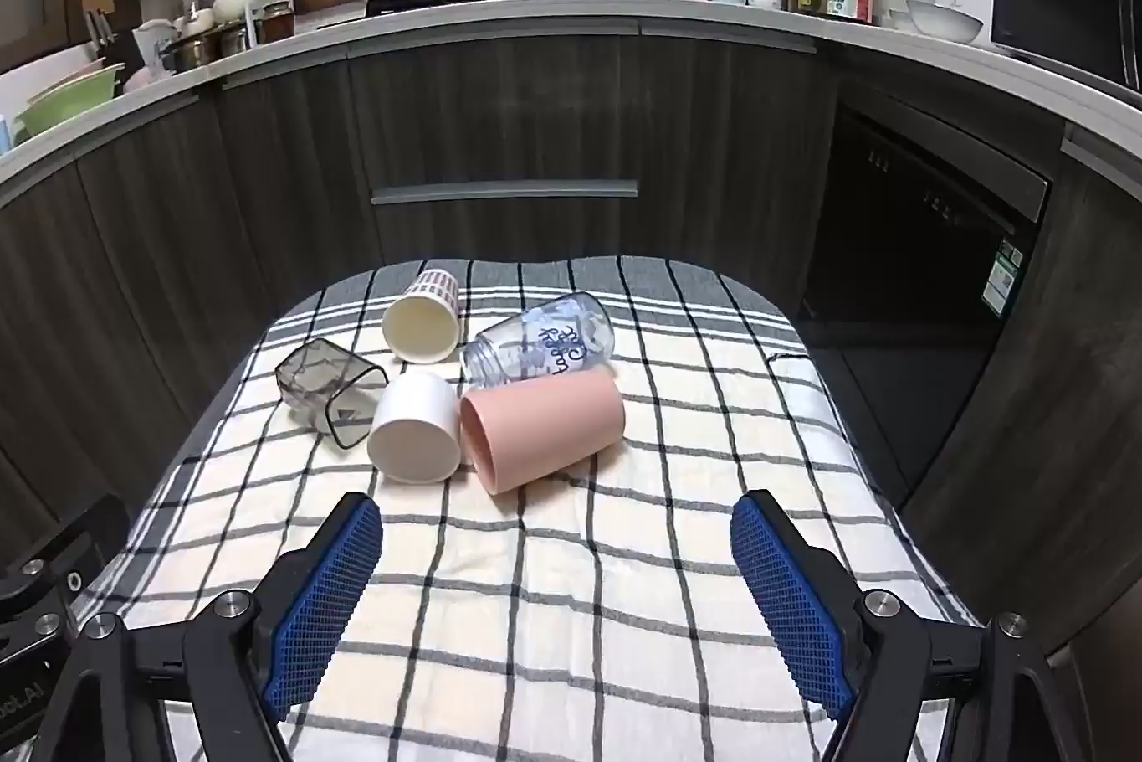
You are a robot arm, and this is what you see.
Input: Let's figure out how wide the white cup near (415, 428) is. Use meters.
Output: ~0.062 meters
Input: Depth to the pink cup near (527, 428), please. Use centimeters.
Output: ~34.0 centimeters
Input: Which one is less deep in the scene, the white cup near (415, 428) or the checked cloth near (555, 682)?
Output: The checked cloth
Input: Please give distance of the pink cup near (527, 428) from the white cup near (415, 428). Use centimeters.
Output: ~7.8 centimeters
